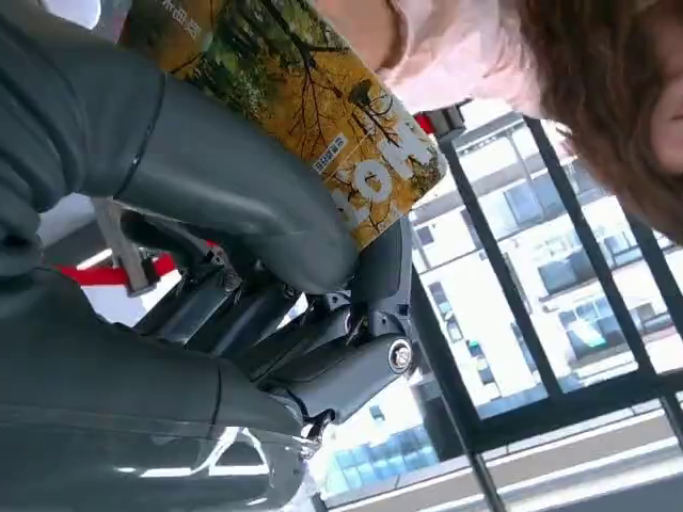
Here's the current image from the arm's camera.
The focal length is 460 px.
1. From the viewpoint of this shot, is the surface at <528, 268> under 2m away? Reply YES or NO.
NO
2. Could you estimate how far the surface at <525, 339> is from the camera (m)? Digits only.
3.15
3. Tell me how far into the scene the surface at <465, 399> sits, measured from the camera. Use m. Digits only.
3.27
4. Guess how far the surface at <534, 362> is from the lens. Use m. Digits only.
3.13
